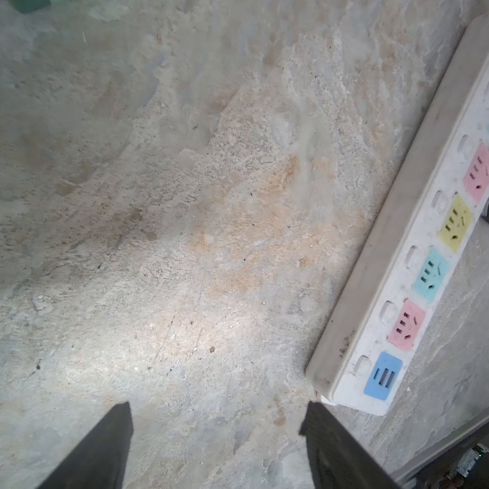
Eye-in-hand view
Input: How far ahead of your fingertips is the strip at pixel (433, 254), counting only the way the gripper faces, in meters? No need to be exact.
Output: 0.13 m ahead.
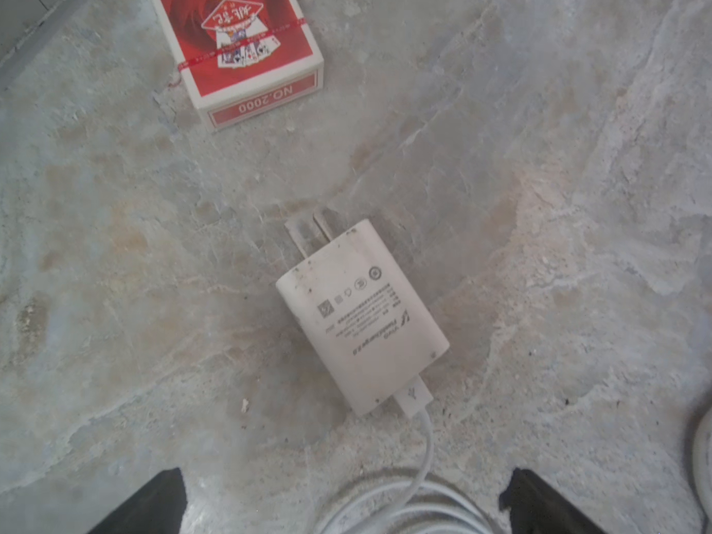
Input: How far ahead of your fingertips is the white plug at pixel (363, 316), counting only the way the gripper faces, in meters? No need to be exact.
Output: 0.05 m ahead.
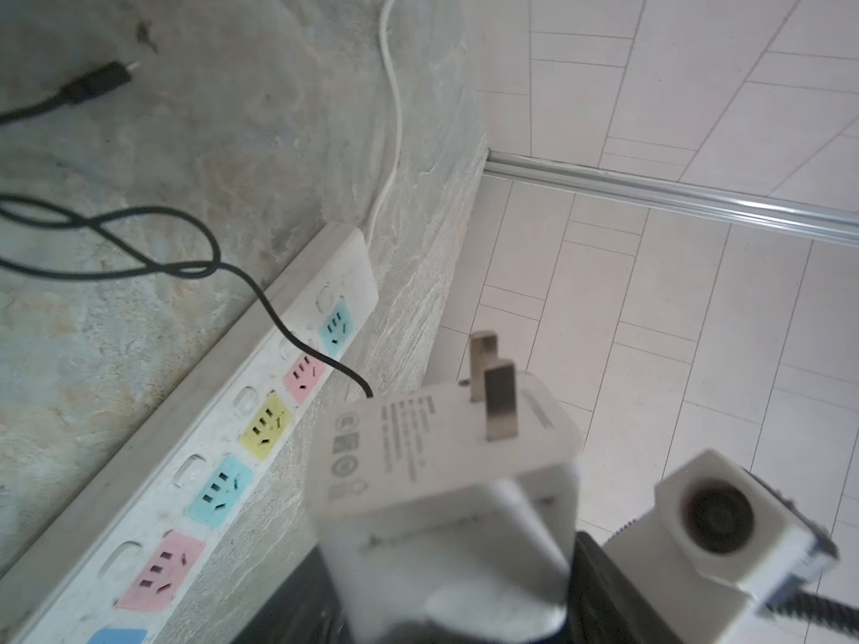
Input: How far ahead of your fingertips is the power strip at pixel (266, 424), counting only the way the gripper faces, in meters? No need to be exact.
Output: 0.13 m ahead.
